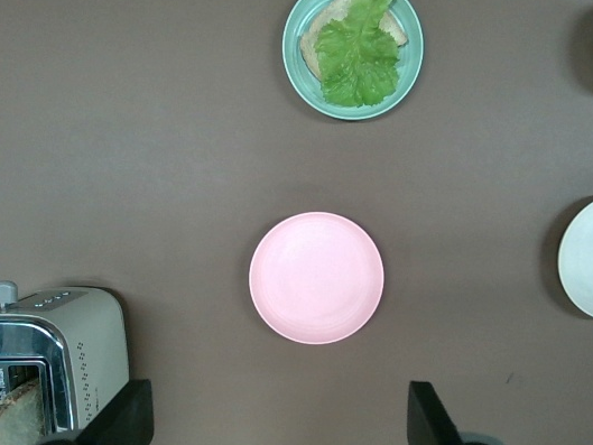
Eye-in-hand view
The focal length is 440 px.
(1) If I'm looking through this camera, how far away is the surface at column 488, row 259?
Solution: 655 mm
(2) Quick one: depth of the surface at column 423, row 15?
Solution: 637 mm
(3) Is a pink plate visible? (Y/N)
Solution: Y
